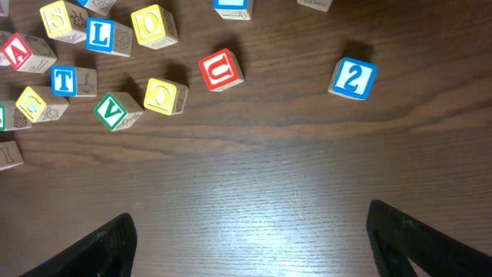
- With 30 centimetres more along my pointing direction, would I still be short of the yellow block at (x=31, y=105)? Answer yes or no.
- no
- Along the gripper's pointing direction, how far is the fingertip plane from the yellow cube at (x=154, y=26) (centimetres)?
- approximately 18.1 centimetres
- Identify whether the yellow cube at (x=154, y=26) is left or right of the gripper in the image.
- left
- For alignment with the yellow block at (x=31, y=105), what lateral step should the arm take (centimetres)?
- left 23.2 centimetres
